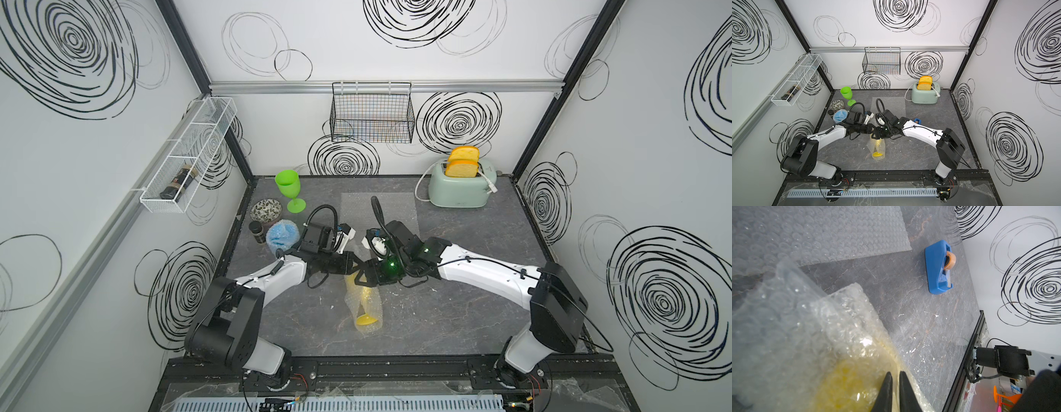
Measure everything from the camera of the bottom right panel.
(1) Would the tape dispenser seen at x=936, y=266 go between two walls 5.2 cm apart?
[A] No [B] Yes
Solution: A
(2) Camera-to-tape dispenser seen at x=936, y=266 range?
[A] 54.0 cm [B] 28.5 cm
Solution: B
